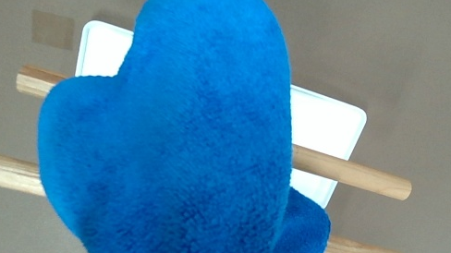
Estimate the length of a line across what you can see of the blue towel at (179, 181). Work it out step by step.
Real span: about 10.8 cm
Endpoints: (89, 252), (289, 97)
Apparent span = sqrt((289 - 89)^2 + (252 - 97)^2) = 253 px
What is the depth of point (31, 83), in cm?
17.8
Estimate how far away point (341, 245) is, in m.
0.215
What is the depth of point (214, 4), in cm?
16.8
